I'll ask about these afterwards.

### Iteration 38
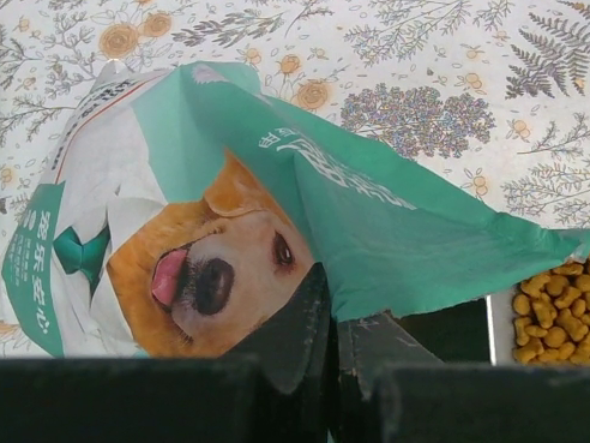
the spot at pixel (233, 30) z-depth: 19.5 in
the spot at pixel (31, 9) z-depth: 21.5 in
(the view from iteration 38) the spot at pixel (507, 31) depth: 17.5 in
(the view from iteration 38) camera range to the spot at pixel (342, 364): 3.1 in

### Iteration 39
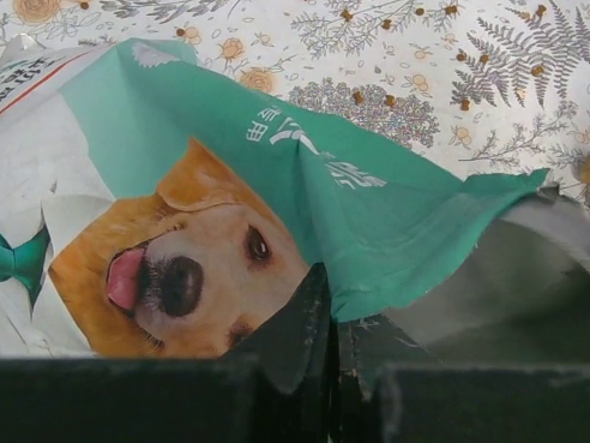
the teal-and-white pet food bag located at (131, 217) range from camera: 8.3 in

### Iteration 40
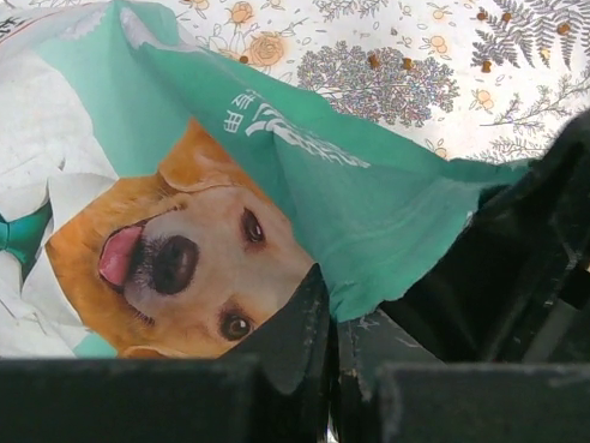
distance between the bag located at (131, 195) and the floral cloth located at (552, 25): 15.2 in
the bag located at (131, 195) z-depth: 7.6 in
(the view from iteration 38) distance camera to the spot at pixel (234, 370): 1.5 in

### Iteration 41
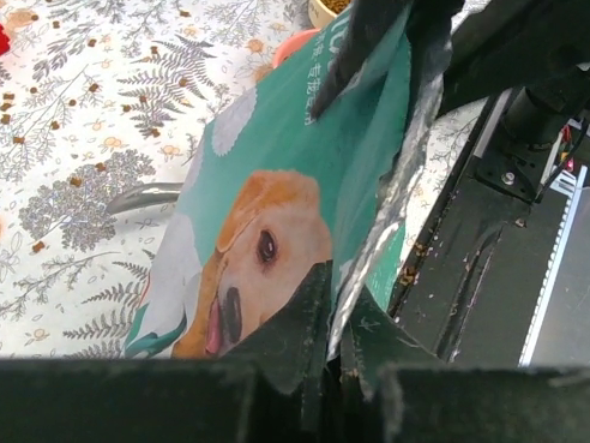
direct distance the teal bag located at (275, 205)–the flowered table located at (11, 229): 15.5 in
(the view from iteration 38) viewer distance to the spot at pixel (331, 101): 18.0 in
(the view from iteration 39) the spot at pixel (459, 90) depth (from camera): 17.3 in
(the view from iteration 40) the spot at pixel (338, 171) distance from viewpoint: 6.3 in
